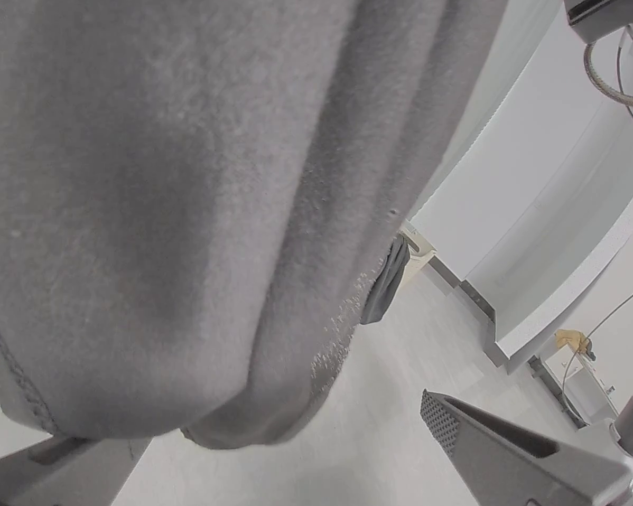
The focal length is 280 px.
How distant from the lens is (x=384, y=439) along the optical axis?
609 millimetres

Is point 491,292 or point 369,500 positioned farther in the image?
point 491,292

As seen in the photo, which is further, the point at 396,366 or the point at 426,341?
the point at 426,341

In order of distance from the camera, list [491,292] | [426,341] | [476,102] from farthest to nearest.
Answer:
[491,292]
[476,102]
[426,341]

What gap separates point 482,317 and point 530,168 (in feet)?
4.296

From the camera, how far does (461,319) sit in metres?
1.745

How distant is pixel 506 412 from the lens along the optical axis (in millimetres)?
1130

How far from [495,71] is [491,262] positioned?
154.6 centimetres

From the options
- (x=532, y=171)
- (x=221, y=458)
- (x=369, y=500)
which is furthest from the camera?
(x=532, y=171)

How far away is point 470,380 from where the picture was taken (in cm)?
115.5

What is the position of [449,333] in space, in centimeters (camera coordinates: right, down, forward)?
(75.1, 44.2, 143.3)

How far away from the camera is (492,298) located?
2.285 m

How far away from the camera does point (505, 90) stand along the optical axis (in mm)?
1810

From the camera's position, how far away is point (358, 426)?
0.598 meters

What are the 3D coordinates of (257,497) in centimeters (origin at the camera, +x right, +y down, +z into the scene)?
(-8.9, 40.8, 34.9)

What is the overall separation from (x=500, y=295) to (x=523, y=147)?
1.291 m

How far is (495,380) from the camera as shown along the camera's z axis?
1.334 m

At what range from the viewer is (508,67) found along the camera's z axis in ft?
5.185

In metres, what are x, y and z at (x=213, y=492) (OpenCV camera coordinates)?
(-0.152, 0.376, 0.319)

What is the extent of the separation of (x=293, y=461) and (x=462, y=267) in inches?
89.14

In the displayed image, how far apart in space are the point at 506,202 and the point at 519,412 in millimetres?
1597

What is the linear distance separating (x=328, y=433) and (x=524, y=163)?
246.7cm

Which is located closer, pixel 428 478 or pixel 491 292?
pixel 428 478
